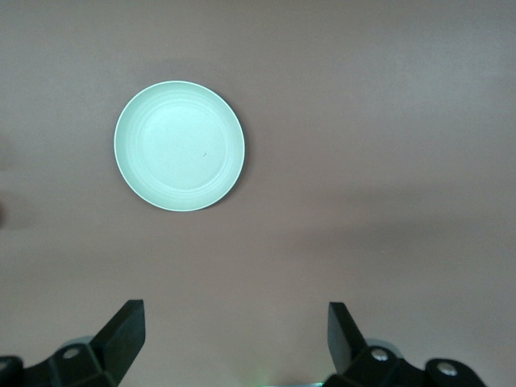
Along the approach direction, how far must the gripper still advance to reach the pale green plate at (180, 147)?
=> about 0.42 metres
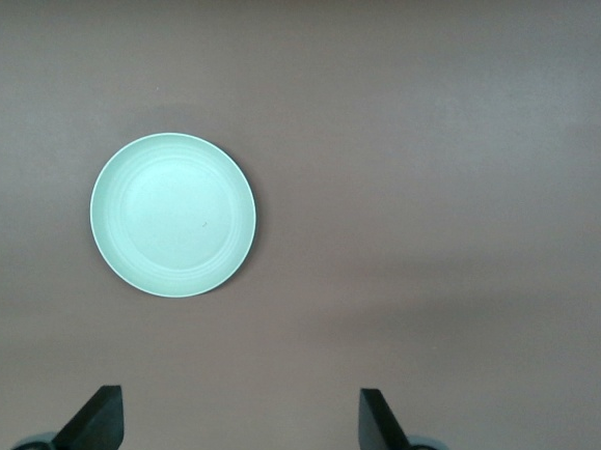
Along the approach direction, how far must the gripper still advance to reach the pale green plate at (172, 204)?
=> about 0.42 metres
